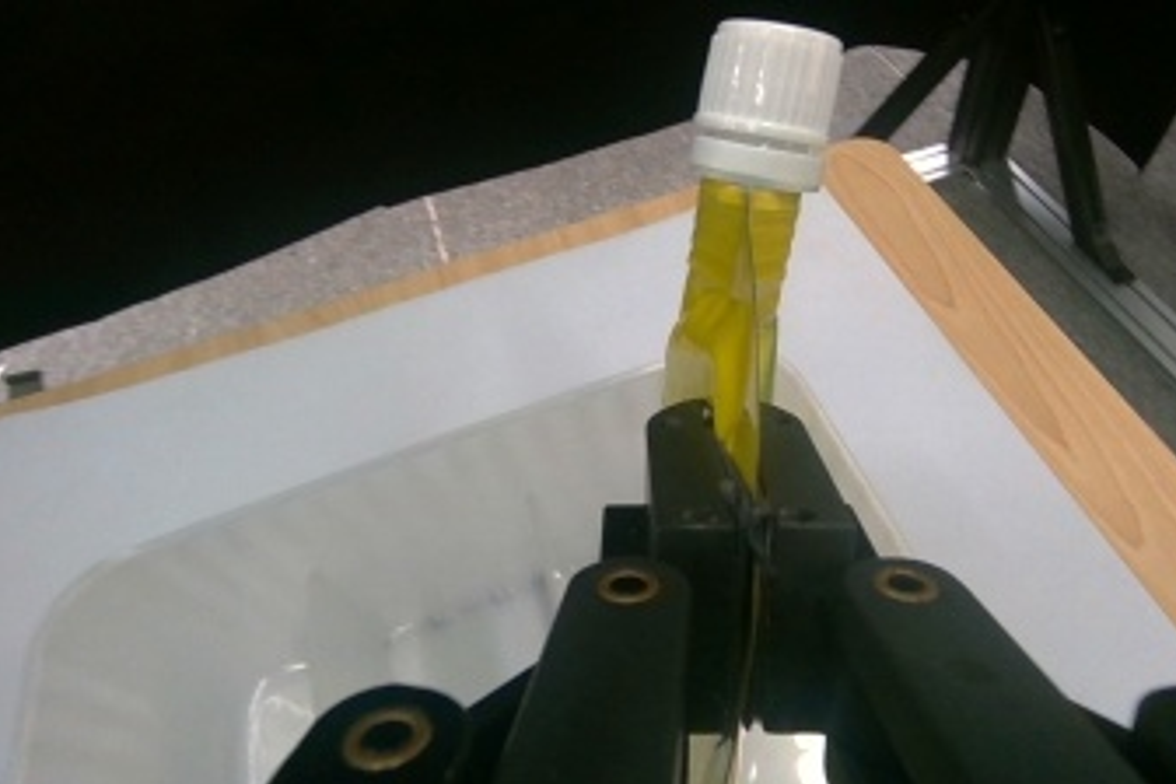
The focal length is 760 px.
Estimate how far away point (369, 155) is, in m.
1.157
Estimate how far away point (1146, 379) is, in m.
1.104
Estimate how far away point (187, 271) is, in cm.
118.0
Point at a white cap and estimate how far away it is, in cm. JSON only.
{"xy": [771, 82], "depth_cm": 9.9}
